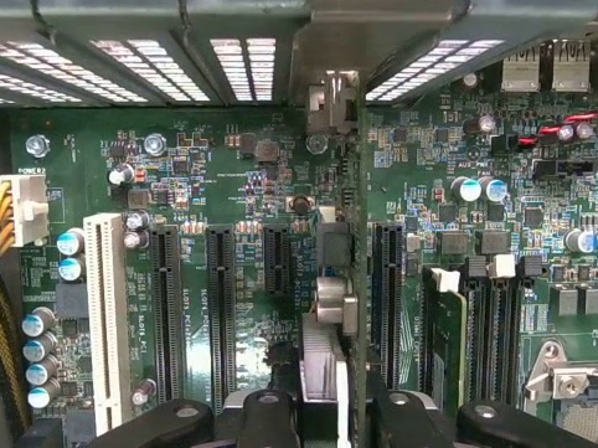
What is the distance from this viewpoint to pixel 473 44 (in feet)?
0.286

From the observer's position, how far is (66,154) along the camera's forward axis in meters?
0.174

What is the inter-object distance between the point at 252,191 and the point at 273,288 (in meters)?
0.036

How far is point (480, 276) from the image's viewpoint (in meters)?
0.170

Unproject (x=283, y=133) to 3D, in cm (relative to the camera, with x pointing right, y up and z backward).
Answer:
(-0.6, 3.3, -17.8)

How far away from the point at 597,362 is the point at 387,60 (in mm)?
164

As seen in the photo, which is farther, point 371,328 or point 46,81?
point 371,328

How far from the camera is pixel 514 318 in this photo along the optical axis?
0.186m

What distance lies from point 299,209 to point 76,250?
80 mm

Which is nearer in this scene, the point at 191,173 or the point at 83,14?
the point at 83,14

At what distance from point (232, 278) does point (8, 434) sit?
102 millimetres

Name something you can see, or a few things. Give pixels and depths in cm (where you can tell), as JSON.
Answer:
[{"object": "gpu", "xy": [336, 286]}, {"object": "green motherboard", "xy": [232, 175], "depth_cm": 17.8}]

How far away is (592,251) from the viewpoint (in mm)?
190

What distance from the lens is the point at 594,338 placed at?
0.634 ft

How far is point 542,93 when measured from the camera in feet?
0.592

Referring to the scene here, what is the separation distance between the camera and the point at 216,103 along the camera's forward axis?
6.68 inches

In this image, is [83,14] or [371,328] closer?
[83,14]

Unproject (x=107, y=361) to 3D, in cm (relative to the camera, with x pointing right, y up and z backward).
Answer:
(-6.8, -4.9, -17.3)
